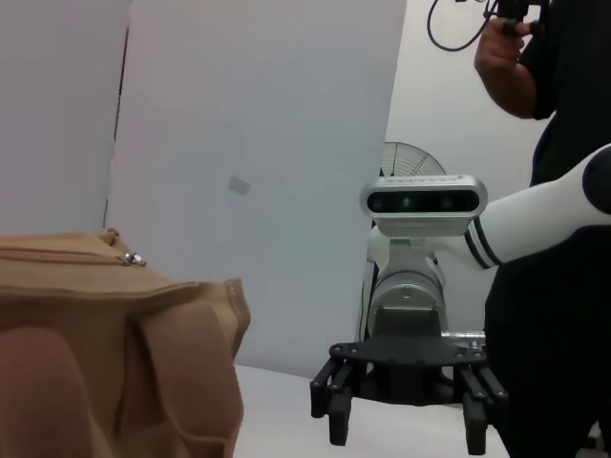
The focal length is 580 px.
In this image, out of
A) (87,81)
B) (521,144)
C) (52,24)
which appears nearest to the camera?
(52,24)

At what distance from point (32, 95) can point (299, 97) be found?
0.353 m

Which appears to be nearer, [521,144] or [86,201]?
[86,201]

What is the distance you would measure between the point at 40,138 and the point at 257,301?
1.220ft

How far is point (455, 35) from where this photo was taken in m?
2.804

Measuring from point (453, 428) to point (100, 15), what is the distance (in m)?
0.721

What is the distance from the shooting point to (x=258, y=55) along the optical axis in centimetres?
85.3

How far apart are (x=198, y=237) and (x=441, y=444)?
1.477 ft

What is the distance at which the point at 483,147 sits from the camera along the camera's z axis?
2804 mm

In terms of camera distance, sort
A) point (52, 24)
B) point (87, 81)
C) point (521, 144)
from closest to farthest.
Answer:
point (52, 24)
point (87, 81)
point (521, 144)

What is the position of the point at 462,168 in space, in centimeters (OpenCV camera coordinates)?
(79.3, -30.7, 283.5)

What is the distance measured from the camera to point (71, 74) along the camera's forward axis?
2.515ft

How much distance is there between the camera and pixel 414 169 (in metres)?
2.851

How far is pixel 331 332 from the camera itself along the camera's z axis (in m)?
0.870

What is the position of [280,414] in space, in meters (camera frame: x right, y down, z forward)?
(-0.023, 0.224, 0.714)

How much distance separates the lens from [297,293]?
874 millimetres

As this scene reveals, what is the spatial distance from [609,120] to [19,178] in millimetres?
737

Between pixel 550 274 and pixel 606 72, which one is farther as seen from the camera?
pixel 550 274

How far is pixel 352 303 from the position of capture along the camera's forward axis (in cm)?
86.4

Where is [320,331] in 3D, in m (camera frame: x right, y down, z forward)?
(0.032, 0.151, 0.873)

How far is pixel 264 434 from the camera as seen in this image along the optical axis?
655 millimetres

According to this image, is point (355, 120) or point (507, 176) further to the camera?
point (507, 176)

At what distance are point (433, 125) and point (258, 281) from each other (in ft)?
7.064
